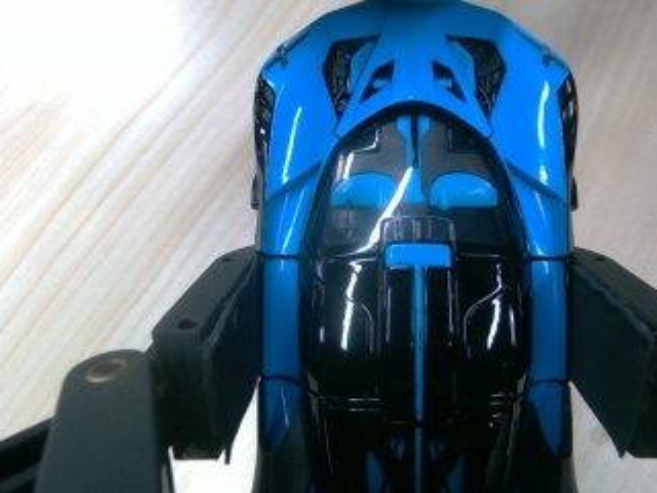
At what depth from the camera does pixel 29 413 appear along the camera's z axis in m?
0.173

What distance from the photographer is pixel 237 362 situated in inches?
2.92

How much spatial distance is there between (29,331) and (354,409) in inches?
6.32

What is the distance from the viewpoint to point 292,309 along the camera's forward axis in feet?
0.265

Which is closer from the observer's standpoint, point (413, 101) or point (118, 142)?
point (413, 101)

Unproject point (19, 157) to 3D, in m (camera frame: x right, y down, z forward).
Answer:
(-0.133, -0.039, 0.203)

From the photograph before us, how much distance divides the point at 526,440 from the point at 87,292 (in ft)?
0.554

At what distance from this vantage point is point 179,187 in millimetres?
190

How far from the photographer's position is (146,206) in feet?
0.621

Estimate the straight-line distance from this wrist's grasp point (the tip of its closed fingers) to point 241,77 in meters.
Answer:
0.134

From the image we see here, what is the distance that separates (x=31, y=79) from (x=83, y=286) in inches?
4.11

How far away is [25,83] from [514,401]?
241 mm

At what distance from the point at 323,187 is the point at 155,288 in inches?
4.74

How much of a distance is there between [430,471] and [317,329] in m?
0.029

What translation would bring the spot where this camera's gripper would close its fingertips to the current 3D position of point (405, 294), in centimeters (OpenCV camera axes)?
(-0.7, 0.0, -4.0)

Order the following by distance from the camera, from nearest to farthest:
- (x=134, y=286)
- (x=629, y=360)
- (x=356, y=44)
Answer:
1. (x=629, y=360)
2. (x=356, y=44)
3. (x=134, y=286)

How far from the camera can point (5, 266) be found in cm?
19.0

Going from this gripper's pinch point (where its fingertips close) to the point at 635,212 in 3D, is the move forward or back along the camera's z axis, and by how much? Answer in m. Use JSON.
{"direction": "forward", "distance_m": 0.050}

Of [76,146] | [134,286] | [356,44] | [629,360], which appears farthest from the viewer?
[76,146]

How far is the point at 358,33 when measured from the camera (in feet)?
0.284

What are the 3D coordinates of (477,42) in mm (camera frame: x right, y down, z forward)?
(29, -40, 84)

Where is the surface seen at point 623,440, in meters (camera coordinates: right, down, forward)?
(0.045, 0.030, 0.064)

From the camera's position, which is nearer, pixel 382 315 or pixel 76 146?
pixel 382 315

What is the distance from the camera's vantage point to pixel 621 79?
178 mm

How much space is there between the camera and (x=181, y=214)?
0.611 ft

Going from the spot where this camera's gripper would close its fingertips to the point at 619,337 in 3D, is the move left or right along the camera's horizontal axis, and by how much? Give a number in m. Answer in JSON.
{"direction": "right", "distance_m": 0.025}

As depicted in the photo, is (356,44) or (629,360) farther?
(356,44)
